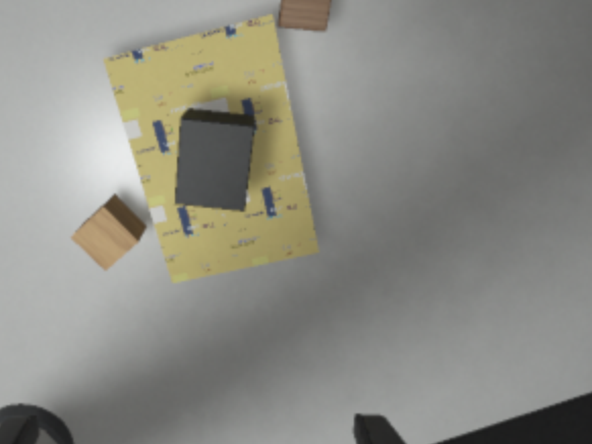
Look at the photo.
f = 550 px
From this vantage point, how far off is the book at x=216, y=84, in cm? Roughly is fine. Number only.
39
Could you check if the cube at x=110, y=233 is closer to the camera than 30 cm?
no
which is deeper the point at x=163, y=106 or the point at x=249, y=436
point at x=249, y=436
